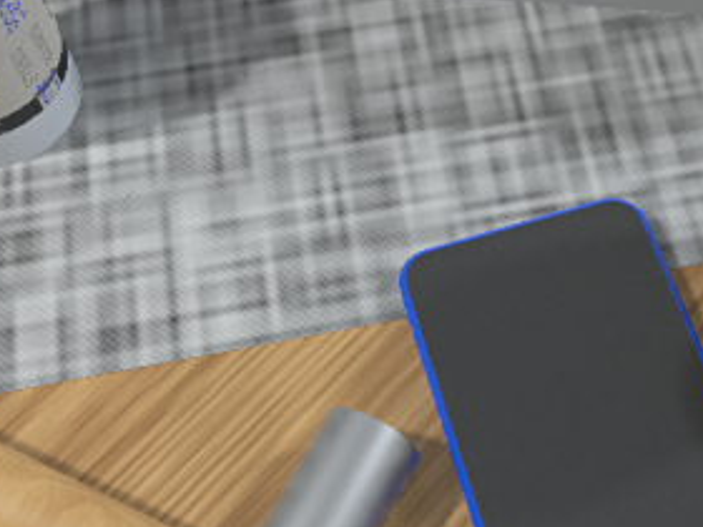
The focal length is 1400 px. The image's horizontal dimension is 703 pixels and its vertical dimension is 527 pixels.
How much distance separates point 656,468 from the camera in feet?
1.16

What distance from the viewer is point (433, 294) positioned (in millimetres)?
385

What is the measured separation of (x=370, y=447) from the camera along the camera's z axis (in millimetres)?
348

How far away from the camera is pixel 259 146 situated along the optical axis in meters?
0.42

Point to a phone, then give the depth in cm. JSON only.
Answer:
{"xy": [613, 503], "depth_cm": 35.1}
